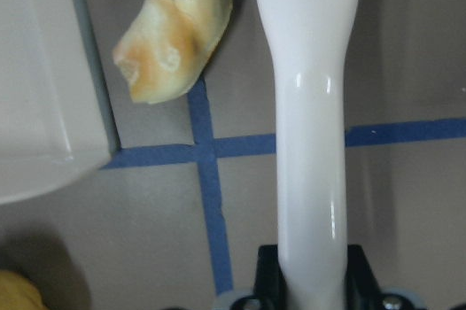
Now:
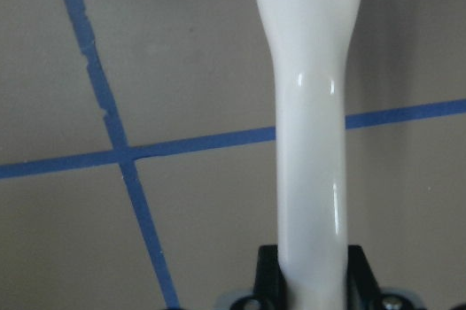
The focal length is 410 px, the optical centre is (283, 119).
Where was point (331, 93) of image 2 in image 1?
moved
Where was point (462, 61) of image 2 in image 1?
out of view
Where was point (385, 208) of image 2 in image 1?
out of view
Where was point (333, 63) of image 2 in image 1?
moved
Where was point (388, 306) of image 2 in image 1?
on the gripper
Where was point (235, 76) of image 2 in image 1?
out of view
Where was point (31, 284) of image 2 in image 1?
out of view
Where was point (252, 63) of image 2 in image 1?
out of view
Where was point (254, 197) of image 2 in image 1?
out of view
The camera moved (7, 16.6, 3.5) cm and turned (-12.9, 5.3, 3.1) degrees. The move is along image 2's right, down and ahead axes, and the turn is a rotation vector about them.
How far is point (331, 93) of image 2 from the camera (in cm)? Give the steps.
Same point in image 1: it moved, so can't triangulate
Estimated depth ≈ 12.9 cm
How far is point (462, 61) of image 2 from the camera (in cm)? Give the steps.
Same point in image 1: out of view, so can't triangulate
Estimated depth ≈ 25.2 cm
